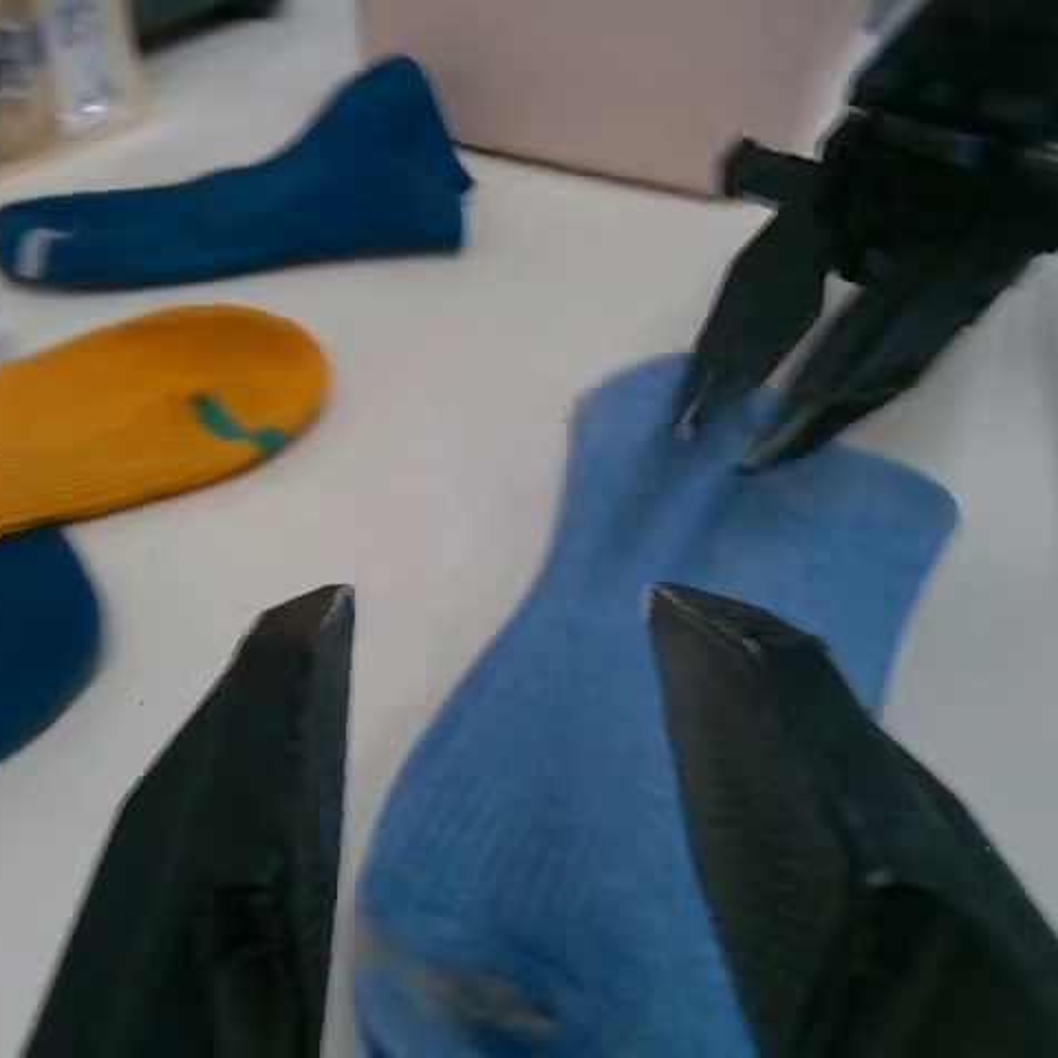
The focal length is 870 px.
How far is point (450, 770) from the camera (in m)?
0.178
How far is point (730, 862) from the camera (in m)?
0.077
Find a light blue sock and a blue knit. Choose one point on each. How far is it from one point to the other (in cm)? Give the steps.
Light blue sock: at (536, 920), depth ≈ 15.6 cm
Blue knit: at (373, 181), depth ≈ 34.7 cm
Gap across the image ≈ 21.3 cm
Depth gap = 34.7 - 15.6 = 19.1 cm
Total distance = sqrt(gap across the image^2 + depth gap^2) = sqrt(21.3^2 + 19.1^2) = 28.6 cm
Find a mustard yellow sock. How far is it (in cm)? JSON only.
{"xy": [153, 406], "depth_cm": 26.8}
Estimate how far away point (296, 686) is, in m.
0.073
